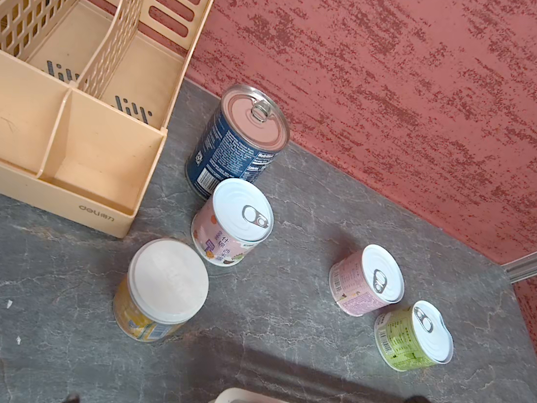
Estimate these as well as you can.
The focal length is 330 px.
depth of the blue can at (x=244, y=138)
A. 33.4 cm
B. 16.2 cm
A
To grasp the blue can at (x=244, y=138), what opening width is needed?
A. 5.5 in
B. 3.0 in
B
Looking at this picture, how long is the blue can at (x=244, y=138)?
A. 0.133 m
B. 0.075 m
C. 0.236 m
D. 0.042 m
A
